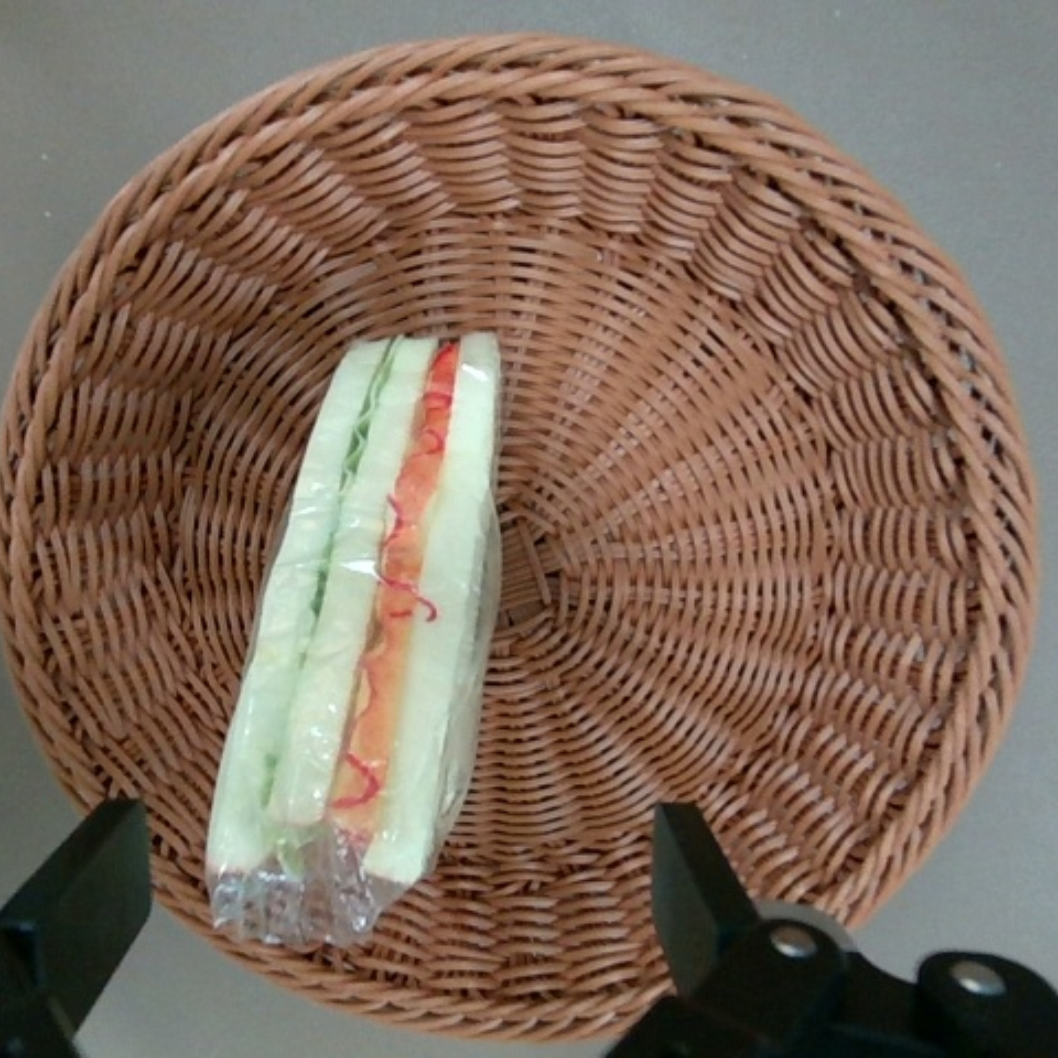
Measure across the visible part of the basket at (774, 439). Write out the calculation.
True span ≈ 29.0 cm
Edges: (40, 741), (981, 319)
Span in pixels = √((981 - 40)² + (741 - 319)²) = 1031 px
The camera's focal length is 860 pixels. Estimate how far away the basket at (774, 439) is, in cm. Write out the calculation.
Distance from the camera = focal length · true span / span in pixels = 860 · 29.0 / 1031 = 24.2 cm
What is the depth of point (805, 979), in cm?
9.7
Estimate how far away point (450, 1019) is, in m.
0.28
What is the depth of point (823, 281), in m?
0.23
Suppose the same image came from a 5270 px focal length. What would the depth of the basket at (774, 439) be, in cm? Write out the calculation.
Distance from the camera = focal length · true span / span in pixels = 5270 · 29.0 / 1031 = 148.2 cm
